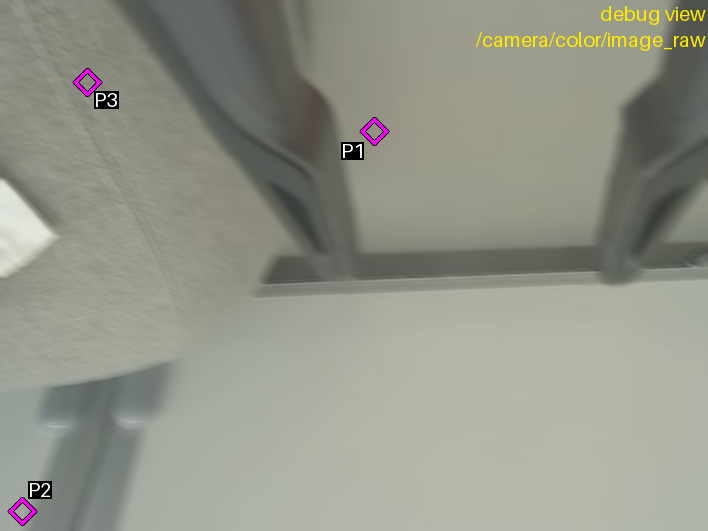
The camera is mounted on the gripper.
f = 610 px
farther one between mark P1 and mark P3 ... mark P1
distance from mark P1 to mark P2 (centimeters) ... 47.2
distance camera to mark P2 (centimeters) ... 58.5
